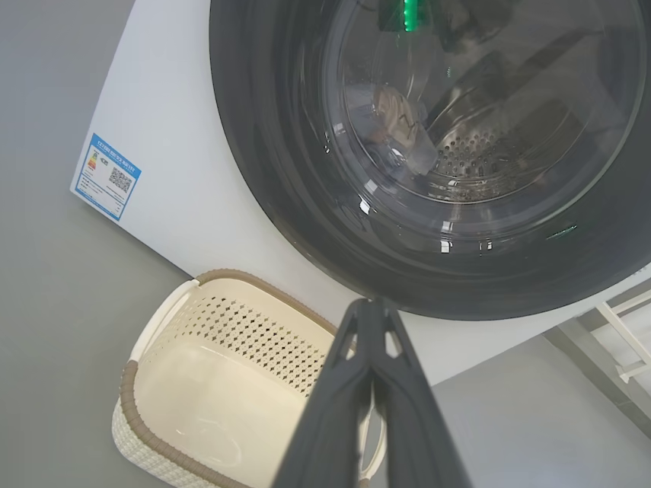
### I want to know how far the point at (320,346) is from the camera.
Its depth is about 522 millimetres.

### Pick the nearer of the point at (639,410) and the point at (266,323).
The point at (266,323) is nearer.

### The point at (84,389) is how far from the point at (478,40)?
About 542 millimetres, straight-line.

